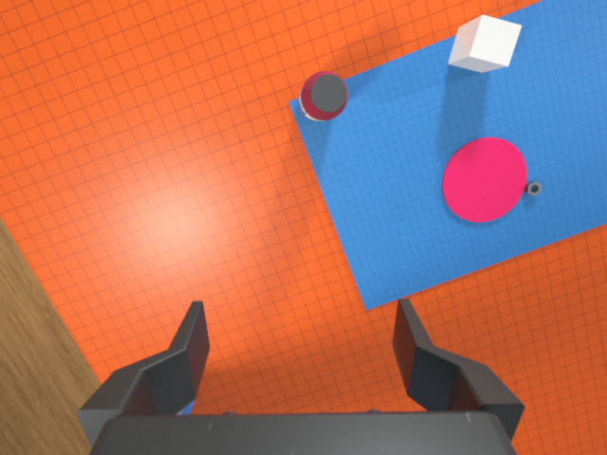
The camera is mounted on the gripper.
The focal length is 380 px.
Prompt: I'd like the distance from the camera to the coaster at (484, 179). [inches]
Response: 18.1 in

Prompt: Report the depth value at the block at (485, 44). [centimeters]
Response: 37.4 cm

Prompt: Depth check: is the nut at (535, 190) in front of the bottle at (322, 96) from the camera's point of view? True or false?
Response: false

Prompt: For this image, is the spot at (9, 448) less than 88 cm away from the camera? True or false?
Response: false

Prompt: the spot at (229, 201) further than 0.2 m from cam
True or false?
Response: true

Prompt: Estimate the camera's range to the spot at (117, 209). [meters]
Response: 0.458 m

